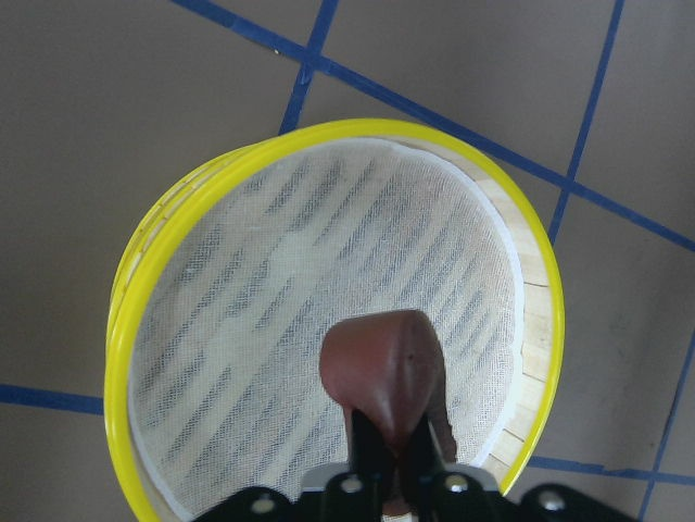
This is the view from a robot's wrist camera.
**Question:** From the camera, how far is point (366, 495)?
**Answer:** About 110 millimetres

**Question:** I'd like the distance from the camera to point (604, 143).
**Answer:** About 435 millimetres

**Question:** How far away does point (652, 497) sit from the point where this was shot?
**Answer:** About 527 millimetres

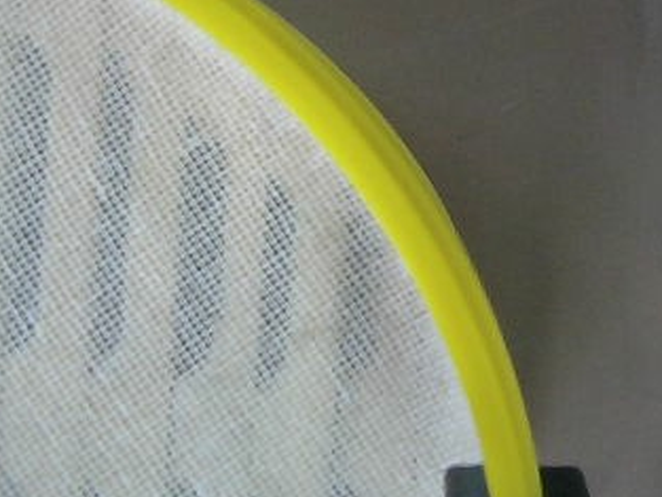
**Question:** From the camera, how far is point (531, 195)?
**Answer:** About 254 millimetres

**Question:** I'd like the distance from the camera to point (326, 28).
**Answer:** About 251 millimetres

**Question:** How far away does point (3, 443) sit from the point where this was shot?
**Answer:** About 175 millimetres

